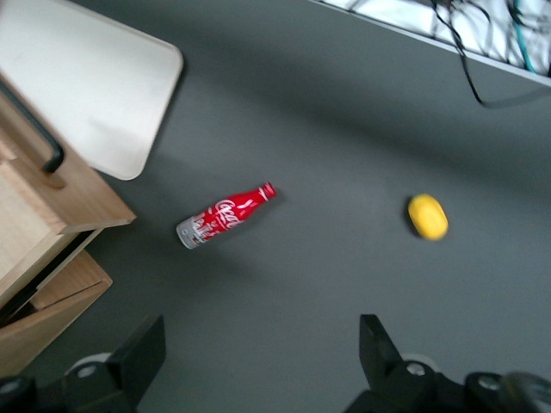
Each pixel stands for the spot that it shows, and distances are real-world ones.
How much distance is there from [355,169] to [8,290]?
21.66 inches

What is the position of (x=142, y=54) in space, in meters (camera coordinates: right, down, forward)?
(-0.262, -0.292, 0.630)

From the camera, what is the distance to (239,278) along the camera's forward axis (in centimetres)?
65.2

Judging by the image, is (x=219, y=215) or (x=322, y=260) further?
(x=322, y=260)

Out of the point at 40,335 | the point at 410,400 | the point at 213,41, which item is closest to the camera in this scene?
the point at 410,400

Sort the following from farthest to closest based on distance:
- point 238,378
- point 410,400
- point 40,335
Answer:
point 238,378, point 40,335, point 410,400

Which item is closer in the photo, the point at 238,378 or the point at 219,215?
the point at 219,215

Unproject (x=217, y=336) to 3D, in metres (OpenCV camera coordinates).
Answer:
(-0.124, 0.260, 0.662)

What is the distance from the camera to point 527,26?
1.965 feet

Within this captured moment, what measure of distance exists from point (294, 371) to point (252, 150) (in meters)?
0.445

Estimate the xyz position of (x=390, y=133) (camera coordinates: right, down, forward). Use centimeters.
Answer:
(20.8, -13.7, 62.1)

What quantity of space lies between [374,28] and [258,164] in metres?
0.331

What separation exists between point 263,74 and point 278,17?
0.357 feet

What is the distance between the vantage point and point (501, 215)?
2.037ft

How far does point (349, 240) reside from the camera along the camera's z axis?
2.090 ft

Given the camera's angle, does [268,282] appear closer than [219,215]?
No

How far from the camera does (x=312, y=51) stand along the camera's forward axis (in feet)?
2.027

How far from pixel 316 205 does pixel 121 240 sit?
391 millimetres

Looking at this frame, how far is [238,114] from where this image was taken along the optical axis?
0.631m

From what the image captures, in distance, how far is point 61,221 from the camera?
33.2cm

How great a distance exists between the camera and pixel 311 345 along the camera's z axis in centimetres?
65.4

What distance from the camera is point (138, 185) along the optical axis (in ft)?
2.128

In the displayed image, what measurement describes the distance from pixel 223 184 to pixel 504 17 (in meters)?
0.602
